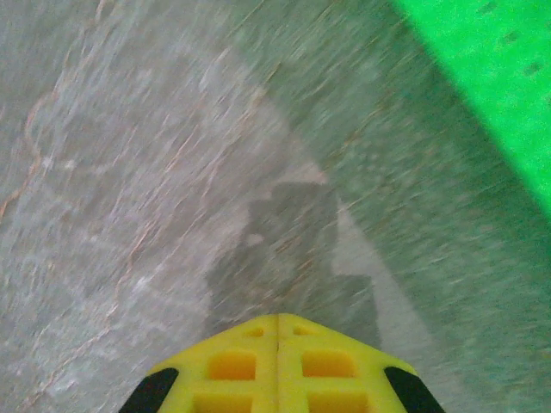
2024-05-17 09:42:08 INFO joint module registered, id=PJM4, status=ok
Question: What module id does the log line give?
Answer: PJM4

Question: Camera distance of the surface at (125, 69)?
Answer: 11.3 centimetres

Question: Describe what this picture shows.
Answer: A yellow gripper points at a shiny grey veined surface with a dark shadow or reflection on it, and part of a bright green object with small holes is at the top right.

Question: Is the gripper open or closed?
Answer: It looks closed.

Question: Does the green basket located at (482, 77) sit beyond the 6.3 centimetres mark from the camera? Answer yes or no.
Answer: yes

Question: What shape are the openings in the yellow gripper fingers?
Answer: The openings are roughly rectangular with rounded corners.

